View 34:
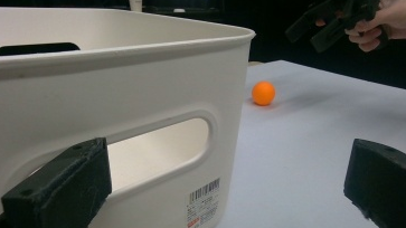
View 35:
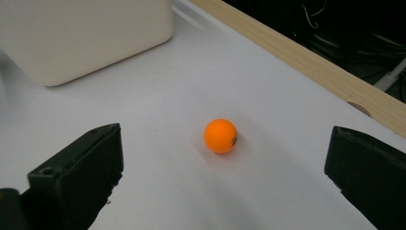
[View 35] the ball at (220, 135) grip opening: 38 mm
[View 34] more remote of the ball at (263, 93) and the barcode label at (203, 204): the ball
